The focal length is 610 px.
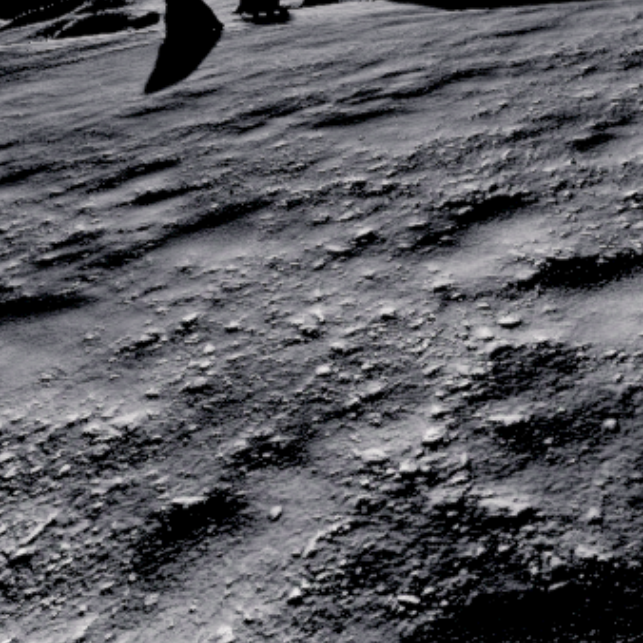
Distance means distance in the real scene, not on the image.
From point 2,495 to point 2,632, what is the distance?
28.5 inches

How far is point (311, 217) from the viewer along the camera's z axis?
15.2 feet

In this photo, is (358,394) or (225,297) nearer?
(358,394)

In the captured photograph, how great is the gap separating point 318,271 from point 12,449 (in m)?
1.92

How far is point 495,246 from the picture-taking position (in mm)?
3640

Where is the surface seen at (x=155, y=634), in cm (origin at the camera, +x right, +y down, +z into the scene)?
(-53, 99, 210)

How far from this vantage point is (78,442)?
3.02m

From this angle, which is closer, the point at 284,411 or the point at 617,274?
the point at 284,411

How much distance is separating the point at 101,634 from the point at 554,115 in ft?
17.1

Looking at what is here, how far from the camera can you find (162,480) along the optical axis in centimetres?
267

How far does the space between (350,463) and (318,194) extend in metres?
2.98

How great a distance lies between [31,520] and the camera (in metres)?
2.67

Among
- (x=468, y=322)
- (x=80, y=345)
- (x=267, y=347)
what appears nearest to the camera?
(x=468, y=322)

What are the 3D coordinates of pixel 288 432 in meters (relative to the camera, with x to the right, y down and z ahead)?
(-0.14, 0.47, 2.73)

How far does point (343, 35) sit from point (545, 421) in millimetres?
11325

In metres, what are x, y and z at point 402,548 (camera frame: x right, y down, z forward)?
(0.28, 0.75, 2.13)

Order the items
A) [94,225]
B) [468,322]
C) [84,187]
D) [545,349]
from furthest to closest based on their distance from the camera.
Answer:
[84,187]
[94,225]
[468,322]
[545,349]

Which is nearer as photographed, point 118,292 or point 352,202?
point 118,292

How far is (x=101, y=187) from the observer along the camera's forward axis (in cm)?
652

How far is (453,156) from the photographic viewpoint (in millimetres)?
5045

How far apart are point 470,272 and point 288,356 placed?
3.80 ft

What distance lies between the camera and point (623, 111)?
16.7ft

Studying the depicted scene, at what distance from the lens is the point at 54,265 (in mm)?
4965
